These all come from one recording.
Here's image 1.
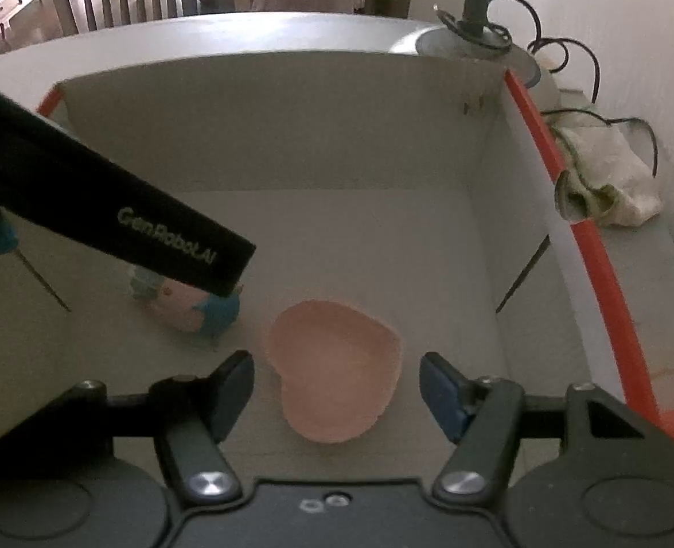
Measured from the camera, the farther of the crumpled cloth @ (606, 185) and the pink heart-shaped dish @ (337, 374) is the crumpled cloth.
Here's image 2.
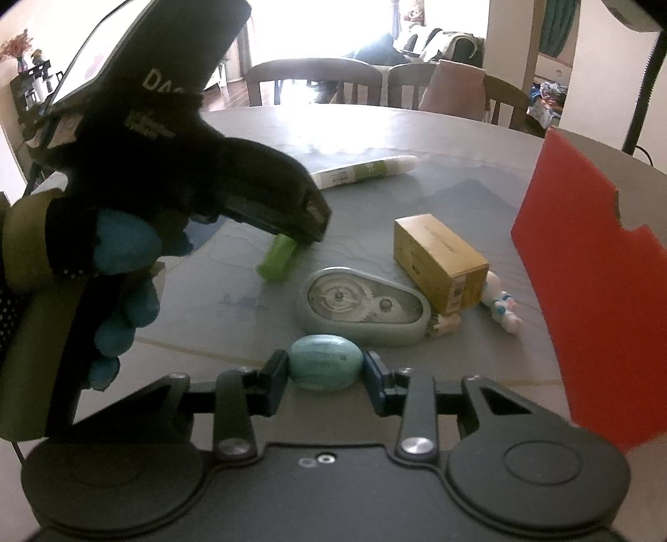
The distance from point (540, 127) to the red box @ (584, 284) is 3393 mm.
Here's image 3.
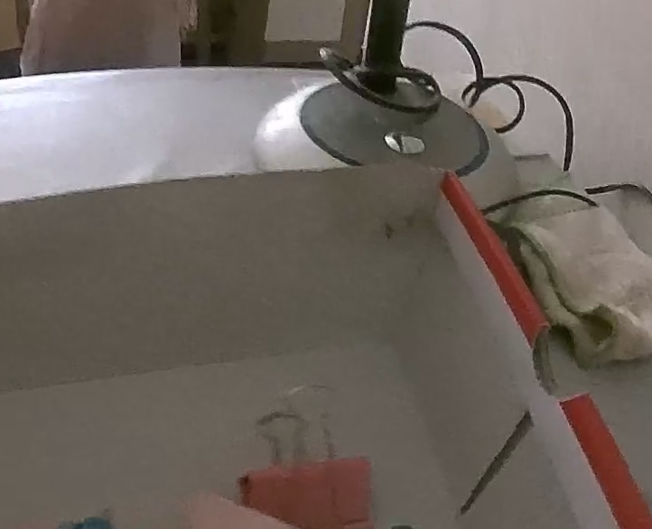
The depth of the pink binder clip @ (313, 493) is 248 mm.
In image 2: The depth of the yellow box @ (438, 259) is 165 mm.
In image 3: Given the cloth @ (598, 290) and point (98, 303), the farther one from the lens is the cloth @ (598, 290).
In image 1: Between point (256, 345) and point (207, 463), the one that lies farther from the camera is point (256, 345).
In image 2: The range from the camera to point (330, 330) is 169 mm.
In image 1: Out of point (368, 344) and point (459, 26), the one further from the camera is point (459, 26).
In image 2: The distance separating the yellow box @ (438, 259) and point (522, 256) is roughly 110 mm.
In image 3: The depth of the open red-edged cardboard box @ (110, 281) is 260 mm.
